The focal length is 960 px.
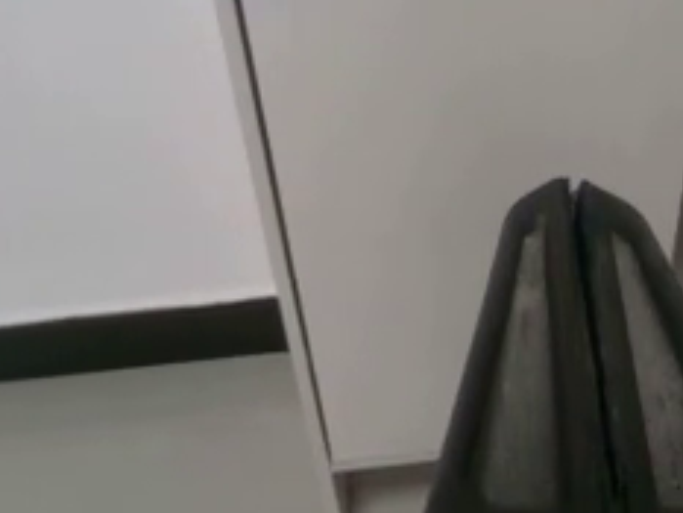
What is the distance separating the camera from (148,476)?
1048mm

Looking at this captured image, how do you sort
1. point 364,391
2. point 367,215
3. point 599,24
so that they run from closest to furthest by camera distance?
1. point 599,24
2. point 367,215
3. point 364,391

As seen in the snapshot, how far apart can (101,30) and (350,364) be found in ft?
1.231

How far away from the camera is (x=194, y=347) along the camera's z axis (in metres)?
1.140

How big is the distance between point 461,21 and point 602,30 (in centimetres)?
9.1

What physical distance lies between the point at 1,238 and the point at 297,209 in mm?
477

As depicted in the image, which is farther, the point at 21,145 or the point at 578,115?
the point at 21,145

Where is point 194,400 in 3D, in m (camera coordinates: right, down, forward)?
(-0.159, 0.161, 1.111)

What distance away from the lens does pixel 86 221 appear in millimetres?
1033

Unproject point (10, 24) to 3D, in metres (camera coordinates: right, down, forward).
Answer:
(-0.283, -0.202, 0.886)

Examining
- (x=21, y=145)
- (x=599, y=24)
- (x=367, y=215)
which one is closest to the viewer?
(x=599, y=24)

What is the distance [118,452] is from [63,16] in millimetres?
462

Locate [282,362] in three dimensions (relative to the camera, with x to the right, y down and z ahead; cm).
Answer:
(-6.3, 12.3, 113.6)

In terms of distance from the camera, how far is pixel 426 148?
0.648 meters

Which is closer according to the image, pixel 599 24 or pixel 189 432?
pixel 599 24

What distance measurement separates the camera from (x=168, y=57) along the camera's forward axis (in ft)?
2.988

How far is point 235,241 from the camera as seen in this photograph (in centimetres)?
106.0

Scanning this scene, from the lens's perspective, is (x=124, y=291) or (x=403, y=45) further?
(x=124, y=291)

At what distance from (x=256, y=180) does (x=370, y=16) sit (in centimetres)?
14.3

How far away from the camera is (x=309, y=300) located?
74.3cm

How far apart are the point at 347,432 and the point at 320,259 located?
0.686 feet

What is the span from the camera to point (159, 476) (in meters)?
1.047

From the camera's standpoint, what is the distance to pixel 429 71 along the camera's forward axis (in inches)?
23.96
